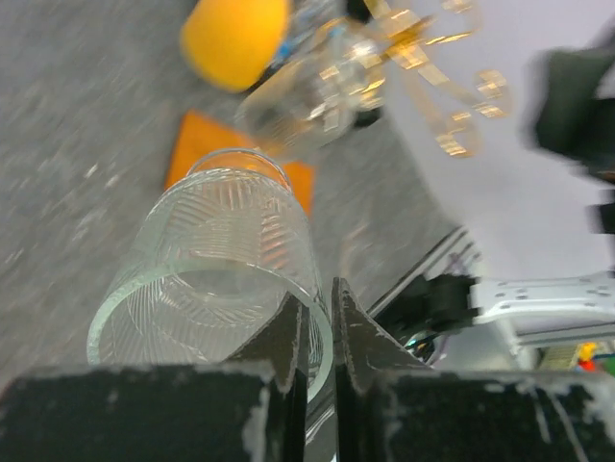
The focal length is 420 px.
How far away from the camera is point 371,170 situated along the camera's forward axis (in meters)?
0.788

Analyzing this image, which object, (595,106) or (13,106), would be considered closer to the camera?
(595,106)

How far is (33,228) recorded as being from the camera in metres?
0.439

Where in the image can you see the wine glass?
(216,241)

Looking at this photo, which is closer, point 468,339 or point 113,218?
point 113,218

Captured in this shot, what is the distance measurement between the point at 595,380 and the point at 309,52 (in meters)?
0.316

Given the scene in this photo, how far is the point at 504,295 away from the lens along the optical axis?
1.907 ft

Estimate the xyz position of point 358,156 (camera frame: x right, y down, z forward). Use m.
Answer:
(0.097, -0.139, 0.776)

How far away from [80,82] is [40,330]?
29.1 centimetres

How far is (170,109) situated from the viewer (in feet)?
1.875

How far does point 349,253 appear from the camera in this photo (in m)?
0.689

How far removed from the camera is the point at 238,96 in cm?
64.8

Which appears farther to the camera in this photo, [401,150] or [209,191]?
[401,150]

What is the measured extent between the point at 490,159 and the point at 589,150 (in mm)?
609

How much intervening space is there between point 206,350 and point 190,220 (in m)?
0.051

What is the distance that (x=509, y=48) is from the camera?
720 mm

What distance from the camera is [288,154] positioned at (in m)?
0.361

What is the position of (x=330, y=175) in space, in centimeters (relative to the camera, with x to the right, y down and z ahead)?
(4.0, -9.5, 71.6)
